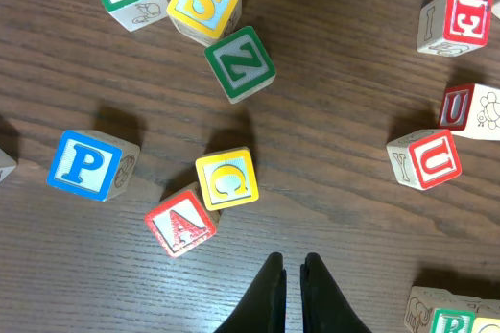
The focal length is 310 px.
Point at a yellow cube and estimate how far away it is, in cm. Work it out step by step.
Position in the image: (226, 170)
Endpoints: (221, 151), (233, 205)
Size in the image = √((233 − 221)² + (205 − 151)²) = 55 px
Physical size ≈ 3.1 cm
Depth = focal length × physical size ÷ size in the image = 310 × 3.1 ÷ 55 = 17.5 cm
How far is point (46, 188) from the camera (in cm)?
18.5
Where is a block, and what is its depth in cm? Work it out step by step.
Position in the image: (95, 156)
Endpoints: (83, 195), (103, 134)
Size in the image = √((103 − 83)² + (195 − 134)²) = 64 px
Physical size ≈ 3.4 cm
Depth = focal length × physical size ÷ size in the image = 310 × 3.4 ÷ 64 = 16.5 cm
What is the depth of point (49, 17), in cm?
17.8
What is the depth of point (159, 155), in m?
0.193
